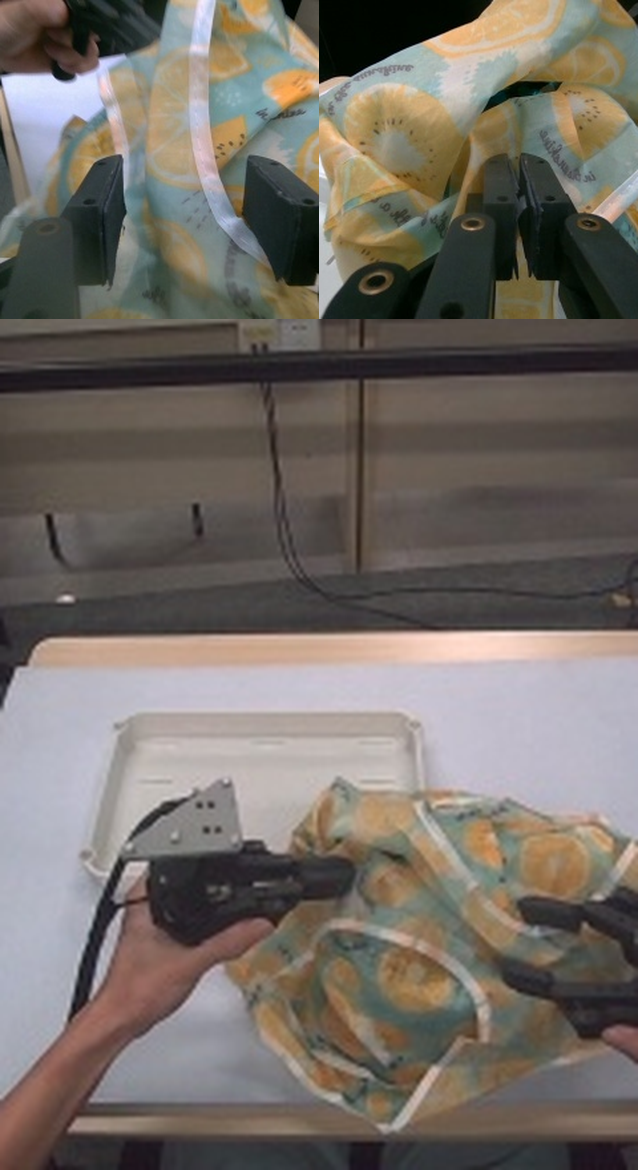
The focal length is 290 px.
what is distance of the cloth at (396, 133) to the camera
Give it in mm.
The cloth at (396, 133) sits about 95 millimetres away.
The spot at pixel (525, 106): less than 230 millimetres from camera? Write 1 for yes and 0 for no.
1
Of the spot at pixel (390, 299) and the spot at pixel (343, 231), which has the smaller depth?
Should be the spot at pixel (390, 299).
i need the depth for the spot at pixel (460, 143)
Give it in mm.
It's 96 millimetres away.
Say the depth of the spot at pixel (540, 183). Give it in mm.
86 millimetres from the camera.
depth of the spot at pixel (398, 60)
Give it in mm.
Roughly 109 millimetres.
